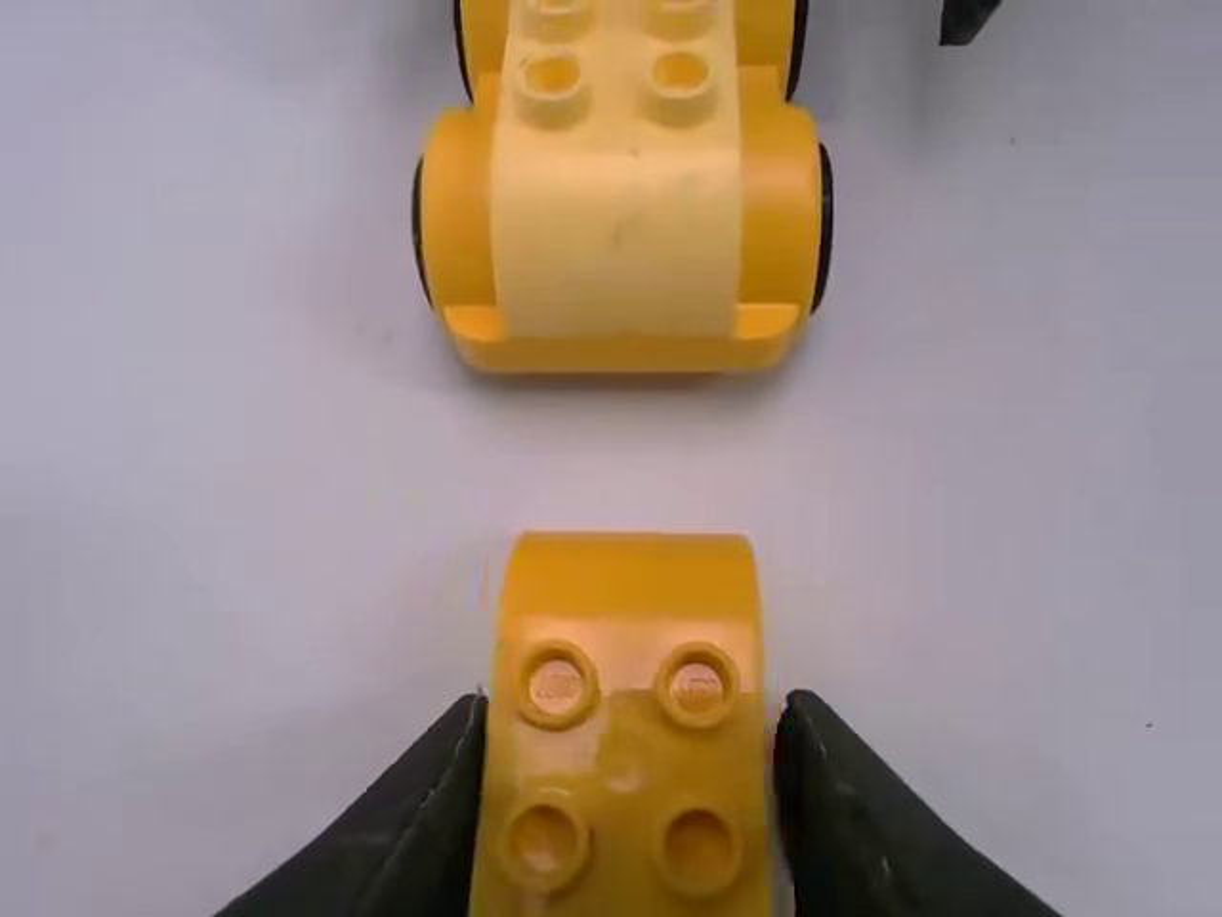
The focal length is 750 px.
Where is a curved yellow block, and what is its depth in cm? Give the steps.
Location: (631, 591)
Endpoints: (487, 724), (768, 724)
Size in the image = 768 - 487 = 281 px
Physical size ≈ 3.1 cm
Distance from the camera = focal length × physical size / size in the image = 750 × 3.1 / 281 = 8.3 cm
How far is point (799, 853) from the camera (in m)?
0.09
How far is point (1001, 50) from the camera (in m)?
0.15
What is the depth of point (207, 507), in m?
0.12
